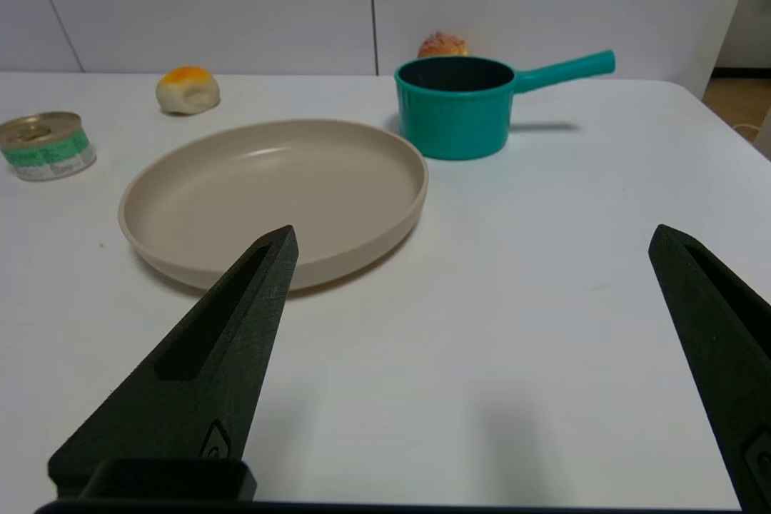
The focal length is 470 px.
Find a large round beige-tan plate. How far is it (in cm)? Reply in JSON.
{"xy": [185, 265], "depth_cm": 26.1}
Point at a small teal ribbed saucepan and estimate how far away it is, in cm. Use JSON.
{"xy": [456, 111], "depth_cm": 39.7}
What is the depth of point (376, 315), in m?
0.28
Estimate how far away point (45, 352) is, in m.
0.25
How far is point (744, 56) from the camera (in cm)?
270.9
